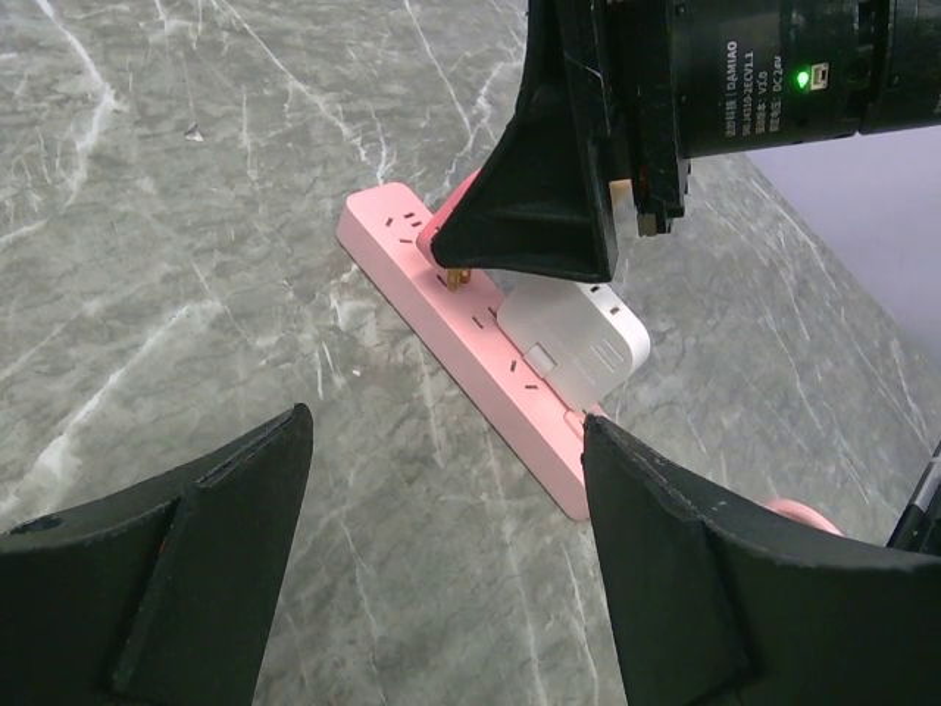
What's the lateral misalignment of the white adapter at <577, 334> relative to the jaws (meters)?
Right: 0.054 m.
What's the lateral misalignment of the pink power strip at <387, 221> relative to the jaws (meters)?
Left: 0.038 m.
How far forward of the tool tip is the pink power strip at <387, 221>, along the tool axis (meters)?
0.161 m.
